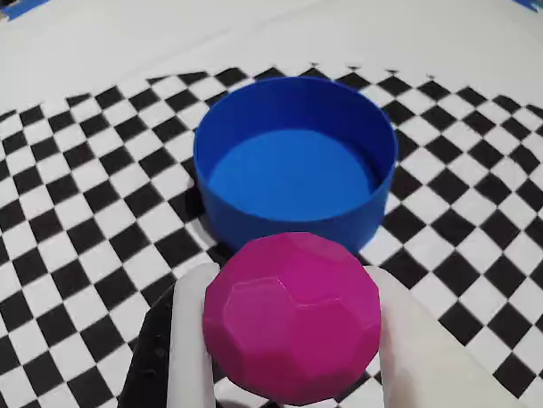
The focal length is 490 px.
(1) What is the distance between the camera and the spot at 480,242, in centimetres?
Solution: about 23.9 cm
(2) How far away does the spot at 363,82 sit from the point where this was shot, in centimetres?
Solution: about 31.9 cm
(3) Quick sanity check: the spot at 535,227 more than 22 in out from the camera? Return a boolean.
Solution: false
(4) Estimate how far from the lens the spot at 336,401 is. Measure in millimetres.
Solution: about 193 mm
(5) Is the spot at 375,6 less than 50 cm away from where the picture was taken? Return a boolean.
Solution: true
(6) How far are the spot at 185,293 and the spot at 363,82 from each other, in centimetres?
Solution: about 24.9 cm
